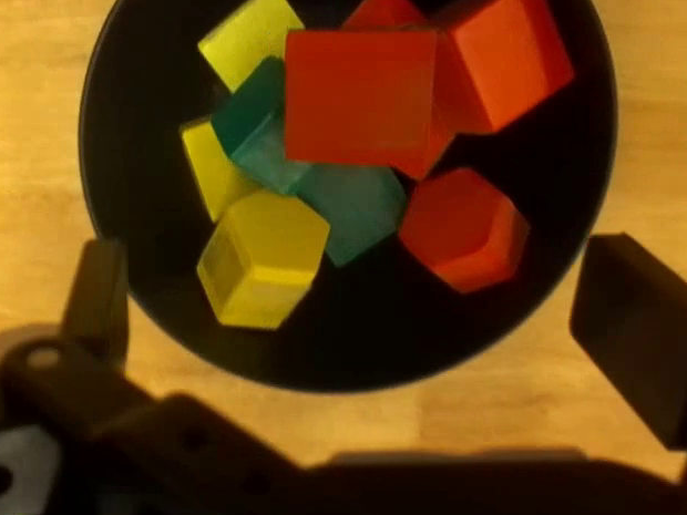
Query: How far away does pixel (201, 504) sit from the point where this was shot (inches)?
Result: 3 inches
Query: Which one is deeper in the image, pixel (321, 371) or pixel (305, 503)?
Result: pixel (321, 371)
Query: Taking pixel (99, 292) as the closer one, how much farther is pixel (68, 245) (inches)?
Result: 8 inches
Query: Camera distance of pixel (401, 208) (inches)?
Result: 13 inches
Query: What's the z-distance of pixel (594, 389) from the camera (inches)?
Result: 14 inches
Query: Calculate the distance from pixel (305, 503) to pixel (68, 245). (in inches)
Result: 11 inches
